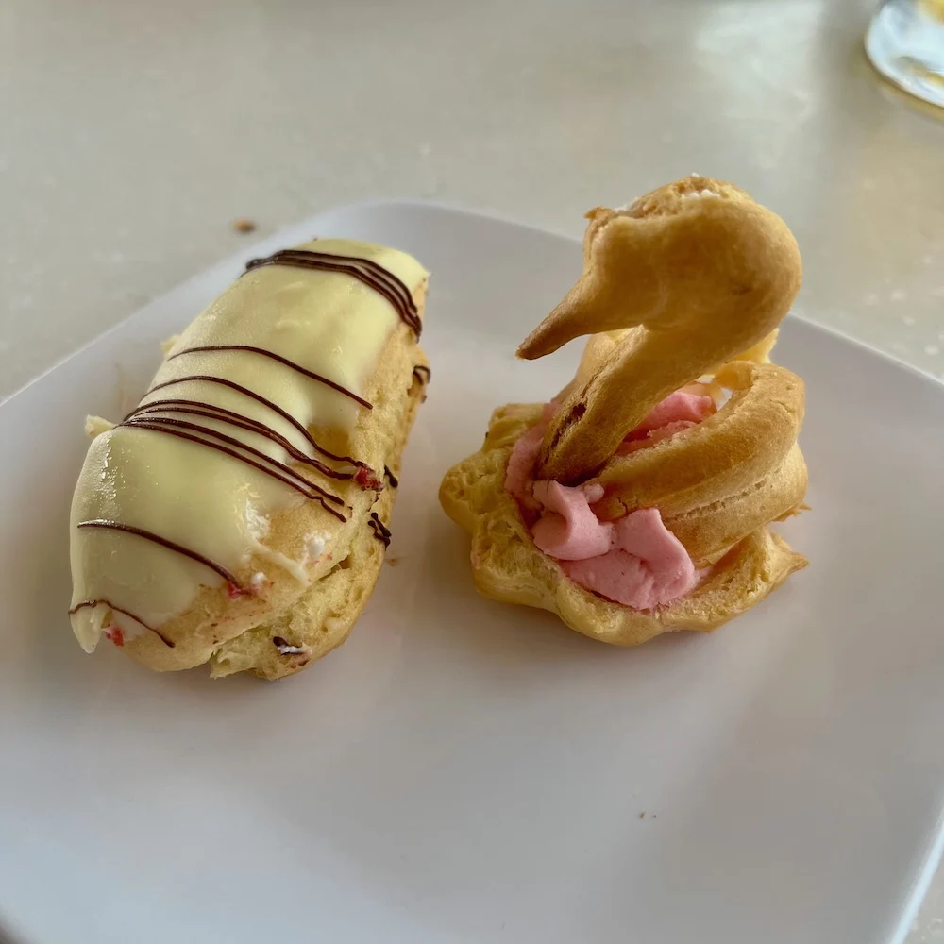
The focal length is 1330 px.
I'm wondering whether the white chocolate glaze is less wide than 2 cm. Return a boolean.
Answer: False
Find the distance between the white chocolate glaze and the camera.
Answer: Approximately 21.1 cm.
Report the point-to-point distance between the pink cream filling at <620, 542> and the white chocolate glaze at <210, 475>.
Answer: Approximately 7.0 cm.
